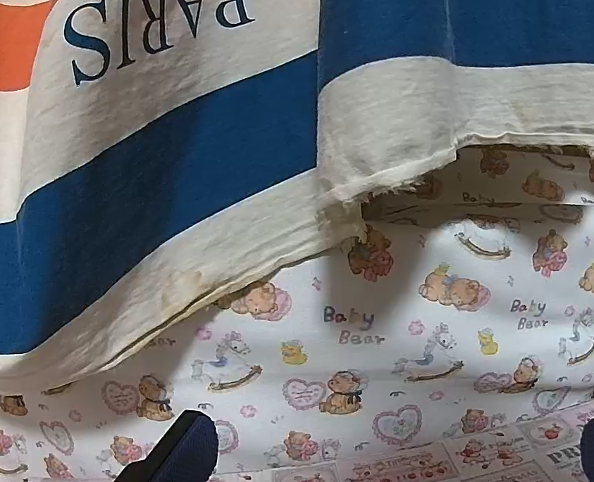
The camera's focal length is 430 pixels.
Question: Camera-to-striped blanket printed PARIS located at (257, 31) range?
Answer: 22.3 cm

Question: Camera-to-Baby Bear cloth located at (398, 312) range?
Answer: 25.4 cm

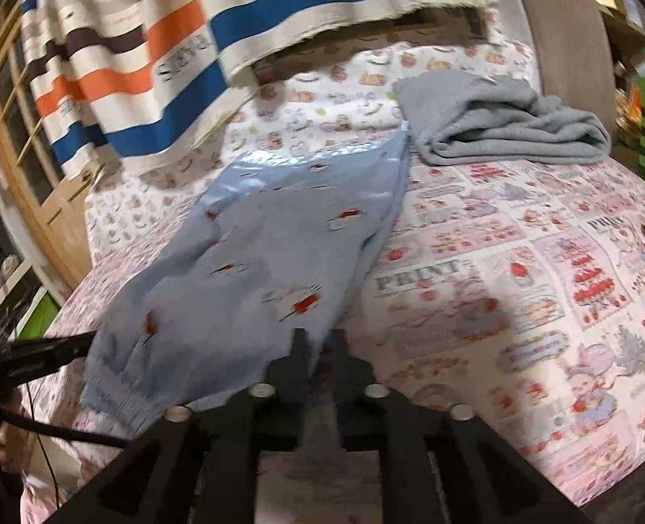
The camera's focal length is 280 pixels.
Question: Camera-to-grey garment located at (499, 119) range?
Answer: 23.2 cm

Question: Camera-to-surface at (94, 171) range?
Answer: 59.6 cm

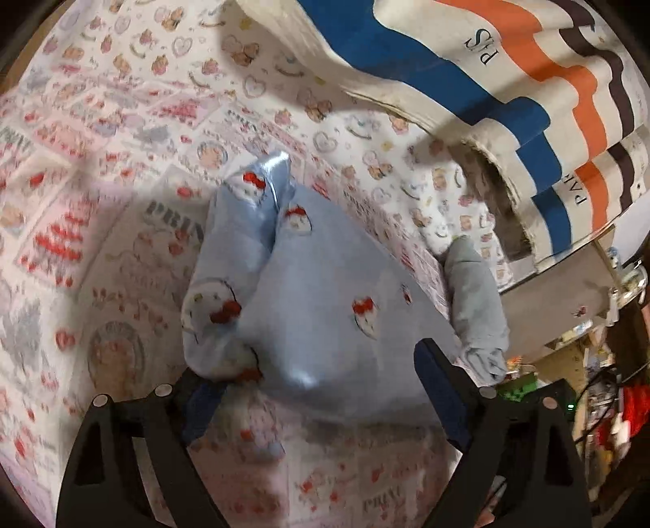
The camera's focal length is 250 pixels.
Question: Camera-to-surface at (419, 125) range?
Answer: 27.5 cm

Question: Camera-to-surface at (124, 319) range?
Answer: 8.3 cm

